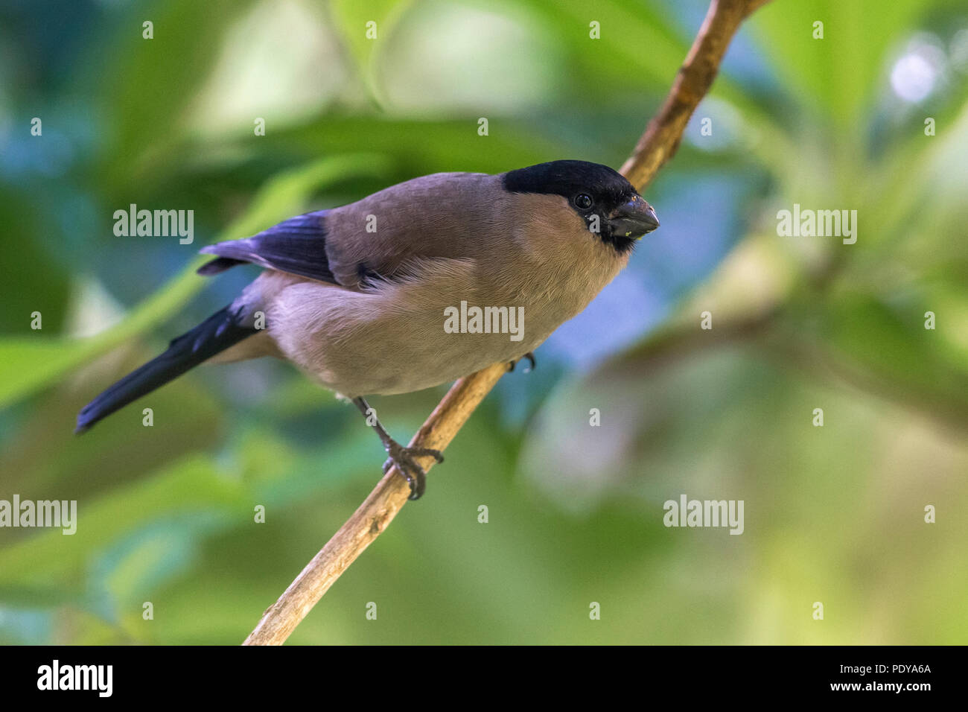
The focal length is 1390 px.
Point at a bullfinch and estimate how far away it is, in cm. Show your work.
Location: (415, 282)
Opposite edges: (81, 412), (652, 209)
Span in pixels = sqrt((652 - 81)^2 + (412 - 209)^2) = 606 px
True span ≈ 14.3 cm
Depth = focal length * true span / span in pixels = 1390 * 14.3 / 606 = 32.8 cm
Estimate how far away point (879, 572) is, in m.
0.456
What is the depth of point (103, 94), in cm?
43.5
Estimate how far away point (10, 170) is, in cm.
41.3
